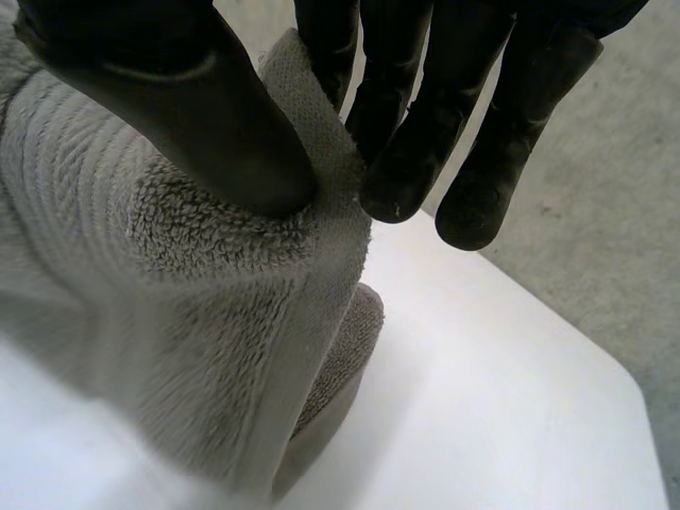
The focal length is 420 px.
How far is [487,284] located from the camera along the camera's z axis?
0.55 m

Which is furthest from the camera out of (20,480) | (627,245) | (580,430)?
(627,245)

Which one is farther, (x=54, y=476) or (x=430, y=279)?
(x=430, y=279)

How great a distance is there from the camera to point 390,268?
451 mm

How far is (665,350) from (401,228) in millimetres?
383

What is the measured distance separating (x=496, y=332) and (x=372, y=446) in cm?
25.1

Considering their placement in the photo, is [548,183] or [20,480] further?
[548,183]

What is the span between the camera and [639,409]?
0.49 meters

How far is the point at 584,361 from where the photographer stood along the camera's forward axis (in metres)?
0.52

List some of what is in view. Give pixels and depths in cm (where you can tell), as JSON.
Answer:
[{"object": "table", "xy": [479, 413], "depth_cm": 33.2}, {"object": "towel", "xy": [180, 319]}]

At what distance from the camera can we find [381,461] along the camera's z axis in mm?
259

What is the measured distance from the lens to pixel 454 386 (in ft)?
1.13

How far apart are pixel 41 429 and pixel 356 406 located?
0.577ft

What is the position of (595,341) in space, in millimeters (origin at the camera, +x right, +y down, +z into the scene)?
(363, 126, 581)

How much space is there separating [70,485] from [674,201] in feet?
2.08

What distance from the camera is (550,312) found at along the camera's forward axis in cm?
58.8

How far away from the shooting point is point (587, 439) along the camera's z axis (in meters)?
0.38

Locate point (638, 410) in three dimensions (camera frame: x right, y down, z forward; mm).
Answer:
(358, 189, 492)
